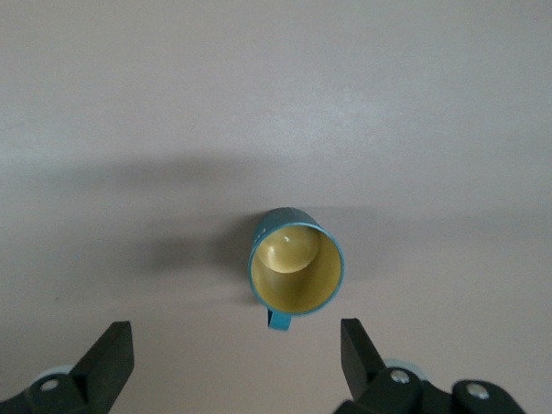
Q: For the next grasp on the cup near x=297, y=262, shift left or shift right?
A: Right, I think.
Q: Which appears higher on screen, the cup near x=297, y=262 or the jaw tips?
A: The cup near x=297, y=262 is higher in the image.
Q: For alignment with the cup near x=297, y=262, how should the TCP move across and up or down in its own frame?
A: Move the gripper 2.1 inches right and 1.6 inches down.
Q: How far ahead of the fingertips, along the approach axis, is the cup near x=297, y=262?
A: 8.9 inches.
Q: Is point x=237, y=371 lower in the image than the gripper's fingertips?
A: Yes.
